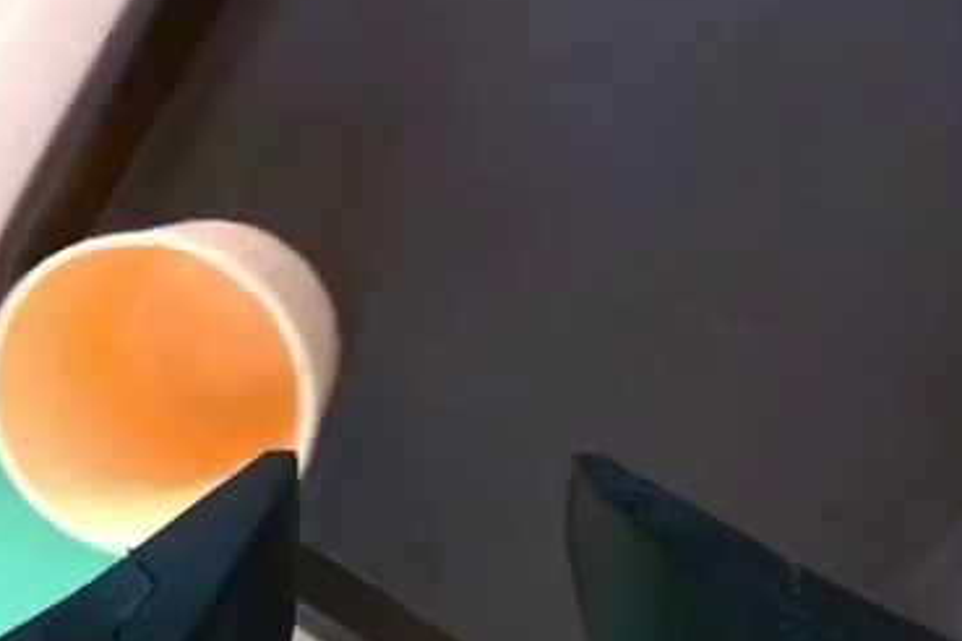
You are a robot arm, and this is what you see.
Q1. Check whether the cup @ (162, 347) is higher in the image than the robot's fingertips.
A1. Yes.

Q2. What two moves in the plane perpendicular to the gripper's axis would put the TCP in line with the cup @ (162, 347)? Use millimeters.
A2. Shift 81 mm left and 42 mm down.

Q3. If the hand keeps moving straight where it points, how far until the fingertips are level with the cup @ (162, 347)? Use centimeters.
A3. The cup @ (162, 347): 17.7 cm.

